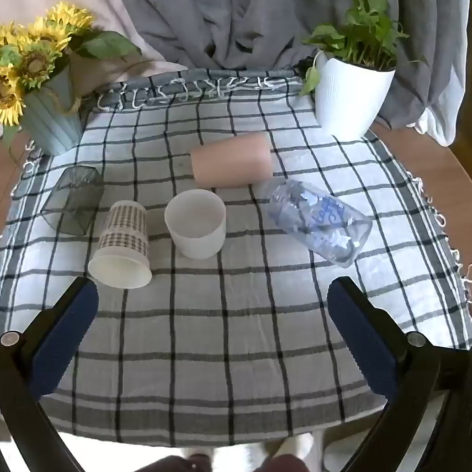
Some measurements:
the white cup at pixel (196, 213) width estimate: 6 centimetres
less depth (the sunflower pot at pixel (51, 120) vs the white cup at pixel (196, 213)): the white cup
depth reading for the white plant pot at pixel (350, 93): 39 centimetres
